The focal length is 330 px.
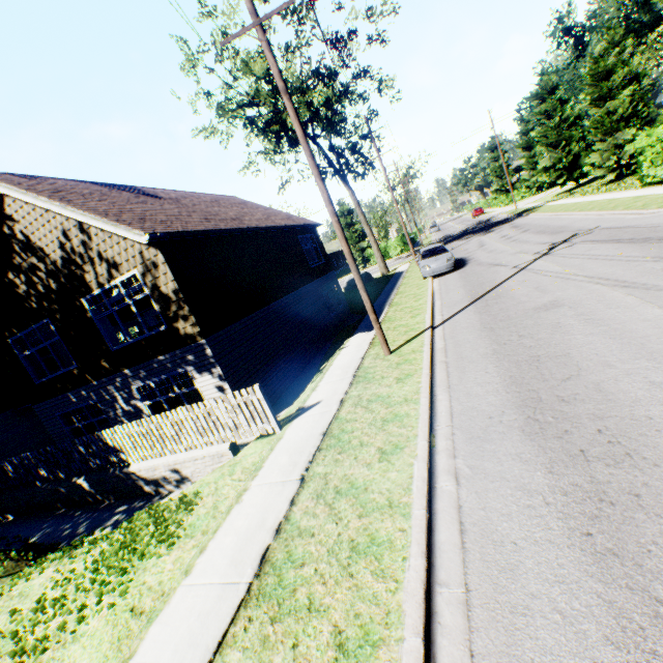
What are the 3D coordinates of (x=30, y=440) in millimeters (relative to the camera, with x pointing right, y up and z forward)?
(-19787, -7186, 21797)

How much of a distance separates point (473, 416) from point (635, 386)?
7.10 ft

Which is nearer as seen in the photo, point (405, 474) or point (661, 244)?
point (405, 474)

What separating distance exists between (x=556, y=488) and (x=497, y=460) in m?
0.78

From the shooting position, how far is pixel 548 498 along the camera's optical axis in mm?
3592

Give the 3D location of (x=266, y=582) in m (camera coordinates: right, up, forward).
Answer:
(-0.76, -2.95, 3.89)

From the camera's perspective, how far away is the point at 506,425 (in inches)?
195

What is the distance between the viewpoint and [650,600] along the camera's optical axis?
2.50m

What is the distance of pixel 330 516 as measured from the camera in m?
4.48

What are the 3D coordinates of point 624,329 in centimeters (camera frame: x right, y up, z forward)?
(537, 3, 608)

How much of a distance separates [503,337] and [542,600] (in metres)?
6.02

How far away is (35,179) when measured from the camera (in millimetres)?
12016

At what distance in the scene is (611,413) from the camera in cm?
434

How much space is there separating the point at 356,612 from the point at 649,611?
230cm

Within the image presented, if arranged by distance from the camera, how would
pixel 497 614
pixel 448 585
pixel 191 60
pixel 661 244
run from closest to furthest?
pixel 497 614, pixel 448 585, pixel 661 244, pixel 191 60

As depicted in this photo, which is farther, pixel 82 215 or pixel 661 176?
pixel 661 176

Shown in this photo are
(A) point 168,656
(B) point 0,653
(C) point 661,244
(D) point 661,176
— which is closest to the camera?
(A) point 168,656

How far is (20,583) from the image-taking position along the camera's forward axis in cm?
649

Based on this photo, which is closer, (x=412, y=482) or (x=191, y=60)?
(x=412, y=482)

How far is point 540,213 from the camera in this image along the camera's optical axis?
88.6 ft

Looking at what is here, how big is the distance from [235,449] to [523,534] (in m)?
6.86

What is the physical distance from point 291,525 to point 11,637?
4499mm

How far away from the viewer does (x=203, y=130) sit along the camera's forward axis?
96.0 ft
